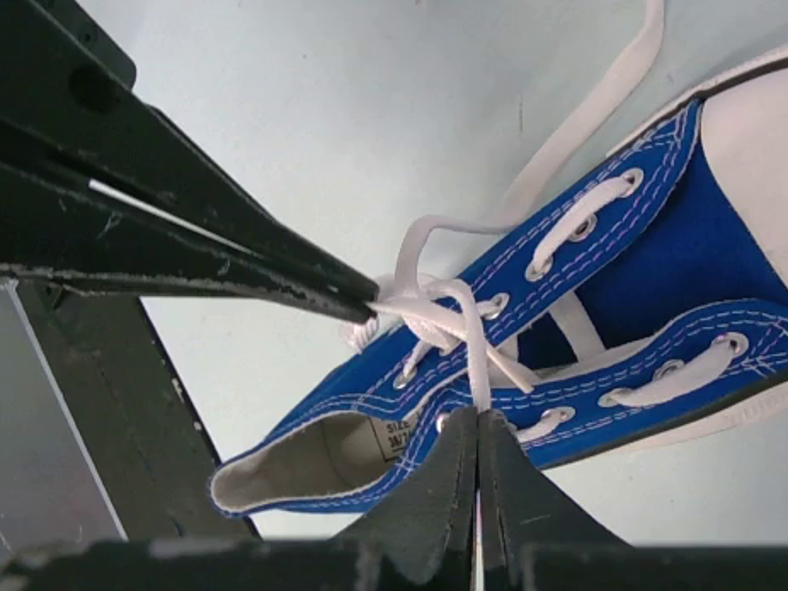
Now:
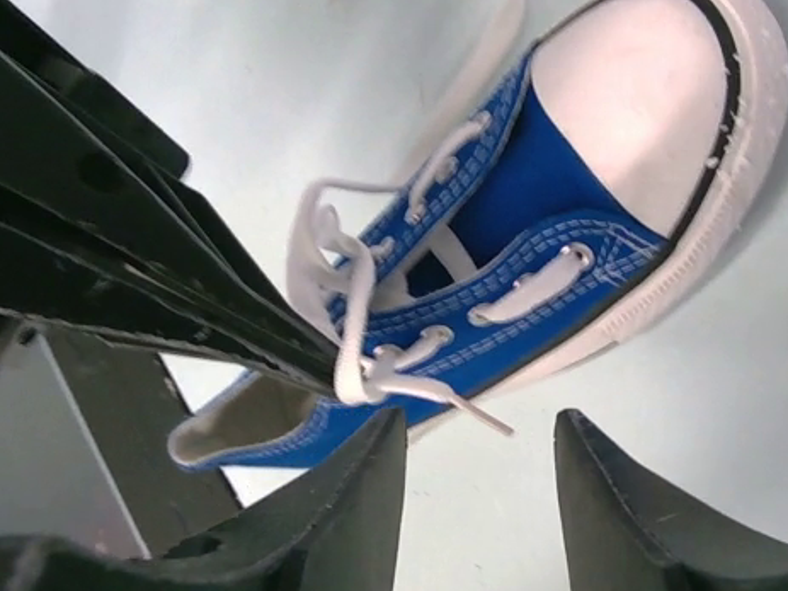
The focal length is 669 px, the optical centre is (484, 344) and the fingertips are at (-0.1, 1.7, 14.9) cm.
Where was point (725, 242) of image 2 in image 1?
out of view
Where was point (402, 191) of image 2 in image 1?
[515, 239]
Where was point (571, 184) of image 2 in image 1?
[736, 267]
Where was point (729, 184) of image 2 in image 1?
out of view
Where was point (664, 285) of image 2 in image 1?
out of view
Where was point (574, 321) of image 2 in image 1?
[703, 405]
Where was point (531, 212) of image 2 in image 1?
[684, 290]
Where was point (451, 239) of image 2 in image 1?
[575, 304]
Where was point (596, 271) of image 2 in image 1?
[745, 361]
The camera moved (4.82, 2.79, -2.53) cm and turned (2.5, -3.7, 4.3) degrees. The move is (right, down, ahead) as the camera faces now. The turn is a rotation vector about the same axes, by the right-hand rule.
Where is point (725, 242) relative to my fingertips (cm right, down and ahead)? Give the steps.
Match in image 1: out of view, so can't triangulate
Depth ≈ 19.1 cm
Right of the camera = (x - centre x) × depth / focal length = (725 - 484) × 19.1 / 669 = 6.9 cm
Down from the camera = (y - centre y) × depth / focal length = (242 - 344) × 19.1 / 669 = -2.9 cm
Offset = (right, down, depth) - fingertips = (6.9, -2.9, 19.1) - (-0.1, 1.7, 14.9) = (7.0, -4.6, 4.2) cm
Between the fingers? no
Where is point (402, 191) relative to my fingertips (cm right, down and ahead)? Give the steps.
Match in image 1: (515, 239)
Lens distortion: small
With the camera's turn undone = (515, 239) rotated by (-2.5, 3.7, -4.3) degrees = (551, 265)
Disparity in x = 551 - 402 = 149 px
Pixels from centre = 551 - 484 = 67 px
Depth = (focal length × move right - pixels from centre × move ahead) / disparity = (669 × 4.82 - 67 × (-2.53)) / 149 = (3224.58 - (-169.51)) / 149 = 3394.09 / 149 = 22.8 cm
Right of the camera = (x - centre x) × depth / focal length = (402 - 484) × 22.8 / 669 = -2.8 cm
Down from the camera = (y - centre y) × depth / focal length = (191 - 344) × 22.8 / 669 = -5.2 cm
Offset = (right, down, depth) - fingertips = (-2.8, -5.2, 22.8) - (-0.1, 1.7, 14.9) = (-2.7, -6.9, 7.9) cm
Between the fingers? no
